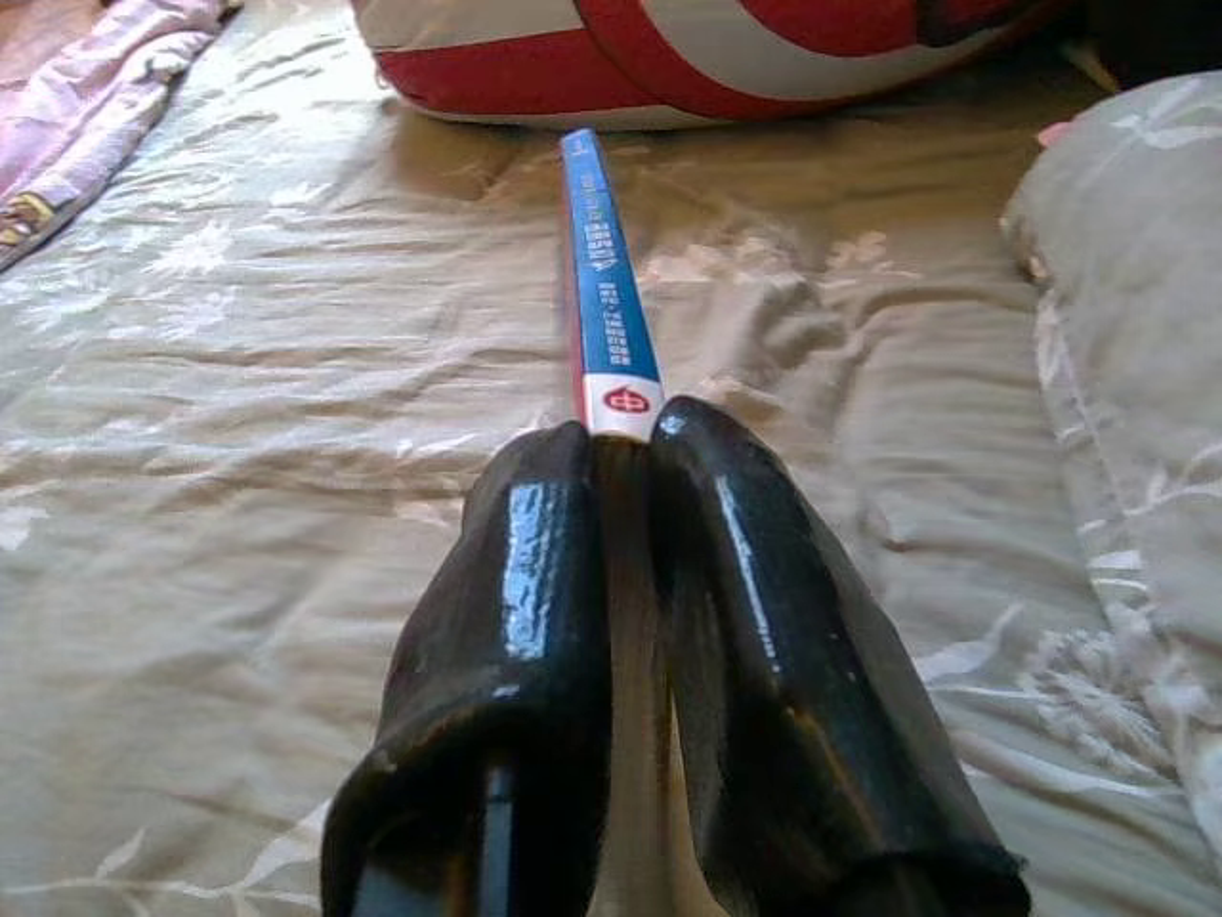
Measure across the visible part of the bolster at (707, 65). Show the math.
Physical size ~ 51.2 cm
Opposite edges: (377, 65), (953, 65)
Size in the image = 953 - 377 = 576 px
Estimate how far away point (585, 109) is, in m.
0.663
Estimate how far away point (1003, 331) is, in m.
0.458
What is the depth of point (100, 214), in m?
0.723
